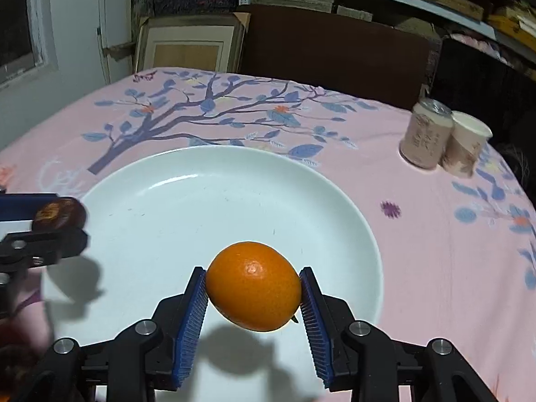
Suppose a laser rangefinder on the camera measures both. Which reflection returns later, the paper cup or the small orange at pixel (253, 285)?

the paper cup

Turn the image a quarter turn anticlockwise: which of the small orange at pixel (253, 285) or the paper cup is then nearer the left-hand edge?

the paper cup

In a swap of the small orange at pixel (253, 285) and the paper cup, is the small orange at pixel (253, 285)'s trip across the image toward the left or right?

right

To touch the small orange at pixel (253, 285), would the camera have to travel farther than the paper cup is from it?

no

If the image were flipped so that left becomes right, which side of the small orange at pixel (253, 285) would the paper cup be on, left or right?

left

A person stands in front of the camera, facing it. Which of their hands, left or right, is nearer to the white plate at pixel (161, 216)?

right

